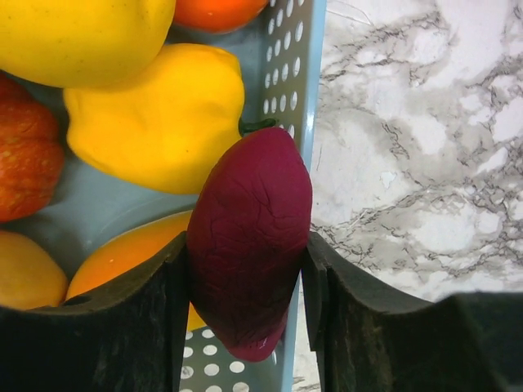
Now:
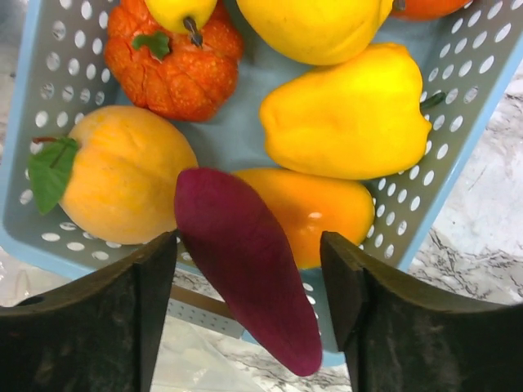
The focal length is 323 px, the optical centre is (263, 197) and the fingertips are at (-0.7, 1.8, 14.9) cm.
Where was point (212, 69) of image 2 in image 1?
[7, 160]
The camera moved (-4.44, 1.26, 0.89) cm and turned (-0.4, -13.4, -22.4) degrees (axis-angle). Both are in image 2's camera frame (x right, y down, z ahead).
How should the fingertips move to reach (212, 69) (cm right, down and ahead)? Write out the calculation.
Same point in image 1: (7, 160)
Lens distortion: small
Corrected for the turn = (7, 160) rotated by (0.4, 13.4, 22.4) degrees = (139, 93)
Parallax in x = 139 − 212 = -73 px
Pixels from centre = 139 − 263 = -124 px
Depth = (focal length × move right − pixels from centre × move ahead) / parallax = (323 × (-4.44) − (-124) × 0.89) / (-73) = (-1434.12 − (-110.36)) / (-73) = -1323.76 / (-73) = 18.1 cm
Right of the camera = (x − centre x) × depth / focal length = (212 − 263) × 18.1 / 323 = -2.9 cm
Down from the camera = (y − centre y) × depth / focal length = (69 − 197) × 18.1 / 323 = -7.2 cm
Offset = (right, down, depth) − fingertips = (-2.9, -7.2, 18.1) − (-0.7, 1.8, 14.9) = (-2.2, -9.0, 3.2) cm
Would the fingertips close on that exact spot? no
